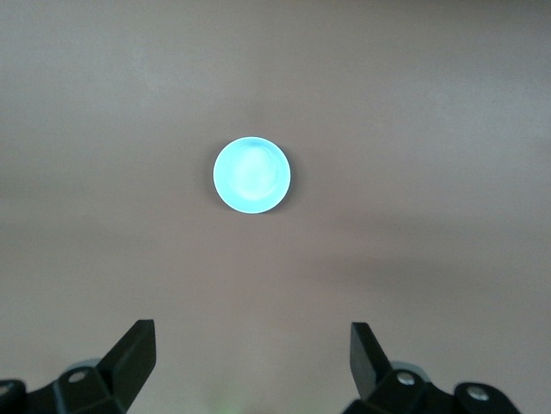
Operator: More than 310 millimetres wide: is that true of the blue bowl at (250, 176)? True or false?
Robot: False.
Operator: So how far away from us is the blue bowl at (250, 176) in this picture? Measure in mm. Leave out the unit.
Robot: 561
